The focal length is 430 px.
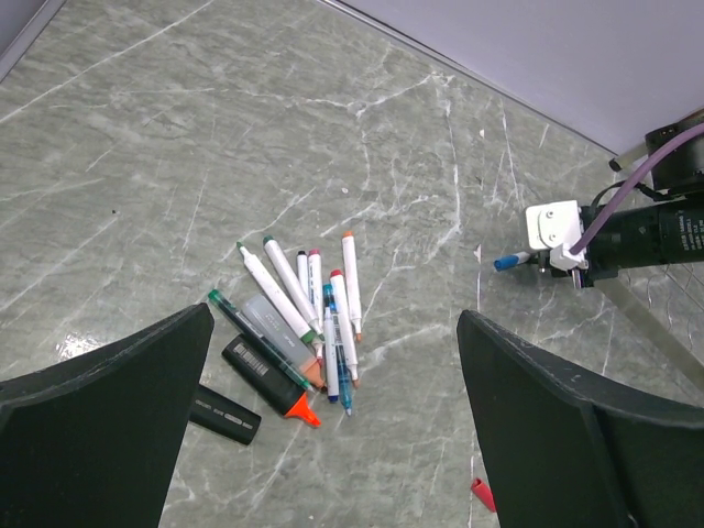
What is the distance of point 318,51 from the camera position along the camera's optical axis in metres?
0.539

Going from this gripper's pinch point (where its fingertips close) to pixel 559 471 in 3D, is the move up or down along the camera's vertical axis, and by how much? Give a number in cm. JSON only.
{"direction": "down", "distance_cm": 1.9}

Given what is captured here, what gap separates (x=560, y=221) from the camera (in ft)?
1.227

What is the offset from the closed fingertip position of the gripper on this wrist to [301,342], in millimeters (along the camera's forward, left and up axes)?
(226, 36, -48)

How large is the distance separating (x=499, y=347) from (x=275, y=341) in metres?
0.281

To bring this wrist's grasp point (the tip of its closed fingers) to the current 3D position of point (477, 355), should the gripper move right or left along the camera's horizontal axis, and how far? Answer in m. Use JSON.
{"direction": "right", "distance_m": 0.043}

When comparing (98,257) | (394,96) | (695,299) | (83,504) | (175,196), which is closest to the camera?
(83,504)

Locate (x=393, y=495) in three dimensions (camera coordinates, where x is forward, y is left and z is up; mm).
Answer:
(369, -37, -197)

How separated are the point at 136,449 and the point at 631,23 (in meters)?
0.736

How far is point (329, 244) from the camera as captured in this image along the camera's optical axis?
0.440 meters

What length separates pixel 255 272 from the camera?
1.272 ft

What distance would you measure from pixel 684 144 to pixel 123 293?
0.476m

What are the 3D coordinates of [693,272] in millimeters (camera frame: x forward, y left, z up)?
(677, -546, -9)

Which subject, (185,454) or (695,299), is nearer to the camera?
(185,454)

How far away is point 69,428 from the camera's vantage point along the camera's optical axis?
0.076 m

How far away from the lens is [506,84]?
688 millimetres

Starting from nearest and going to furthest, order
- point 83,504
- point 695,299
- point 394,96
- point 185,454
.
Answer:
point 83,504
point 185,454
point 394,96
point 695,299

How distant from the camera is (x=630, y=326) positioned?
571 millimetres

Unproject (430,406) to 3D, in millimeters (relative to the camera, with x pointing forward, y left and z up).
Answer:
(415, -77, -135)

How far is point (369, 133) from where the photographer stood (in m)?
0.519

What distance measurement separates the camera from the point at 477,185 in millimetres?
559

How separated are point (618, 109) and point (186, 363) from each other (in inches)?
31.18

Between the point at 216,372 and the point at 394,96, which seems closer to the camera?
the point at 216,372

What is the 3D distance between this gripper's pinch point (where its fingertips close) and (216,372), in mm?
239

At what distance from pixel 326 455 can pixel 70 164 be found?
33.3 cm

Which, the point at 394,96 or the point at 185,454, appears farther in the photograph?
the point at 394,96

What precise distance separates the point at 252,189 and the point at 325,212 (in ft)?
0.254
